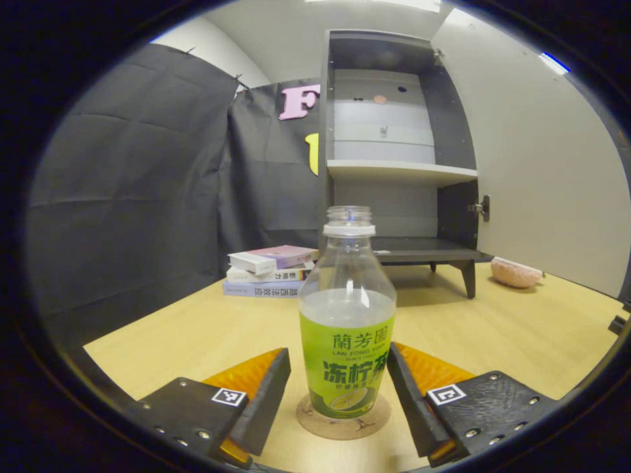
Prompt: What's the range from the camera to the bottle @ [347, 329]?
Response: Roughly 4.1 inches.

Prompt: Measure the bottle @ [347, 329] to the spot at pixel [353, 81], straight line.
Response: Roughly 37.0 inches.

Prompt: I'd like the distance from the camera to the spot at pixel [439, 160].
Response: Roughly 23.0 inches.

